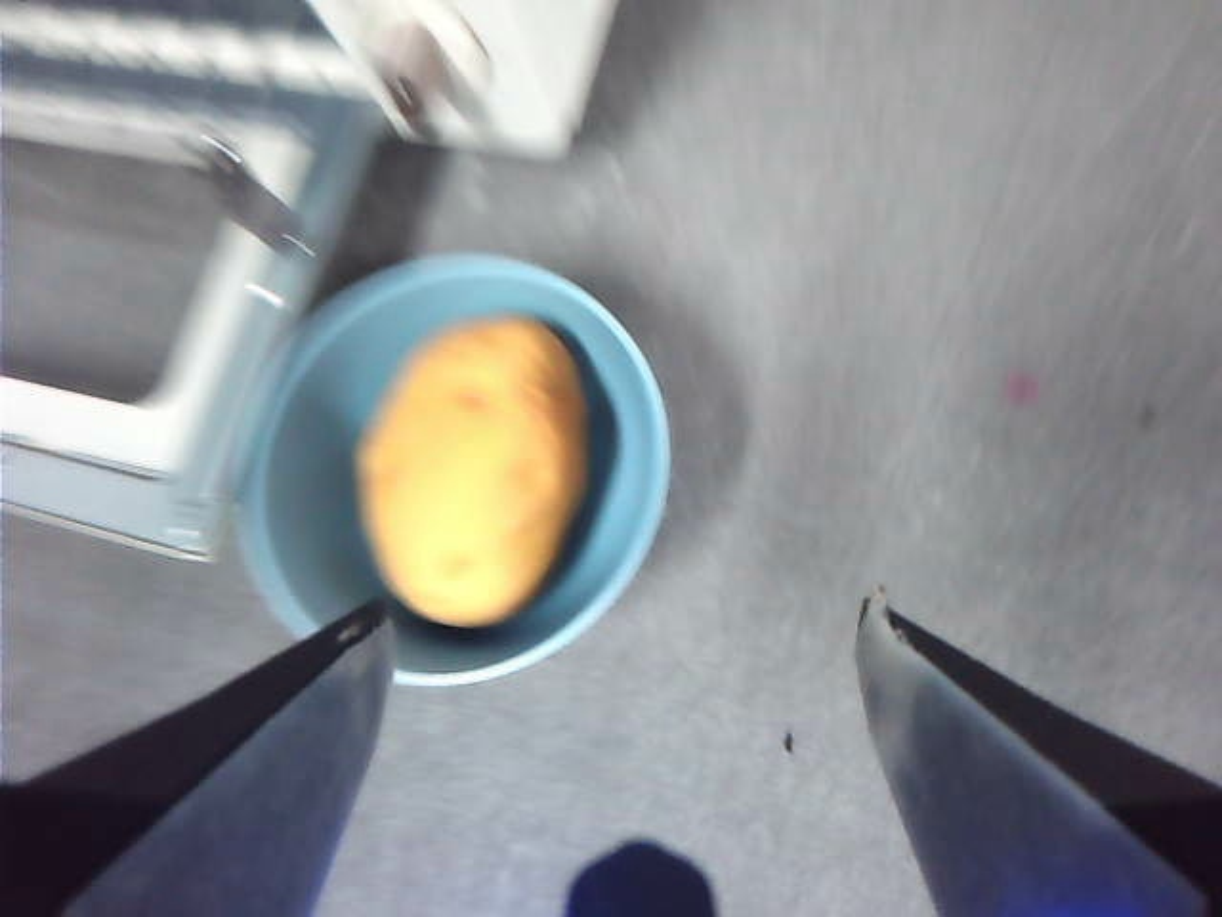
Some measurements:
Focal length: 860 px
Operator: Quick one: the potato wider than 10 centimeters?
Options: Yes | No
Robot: No
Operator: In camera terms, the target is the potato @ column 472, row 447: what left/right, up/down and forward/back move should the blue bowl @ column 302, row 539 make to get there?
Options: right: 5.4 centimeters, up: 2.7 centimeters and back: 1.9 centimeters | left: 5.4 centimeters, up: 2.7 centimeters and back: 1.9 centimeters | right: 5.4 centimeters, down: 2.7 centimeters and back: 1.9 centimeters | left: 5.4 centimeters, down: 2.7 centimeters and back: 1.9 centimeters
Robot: right: 5.4 centimeters, up: 2.7 centimeters and back: 1.9 centimeters
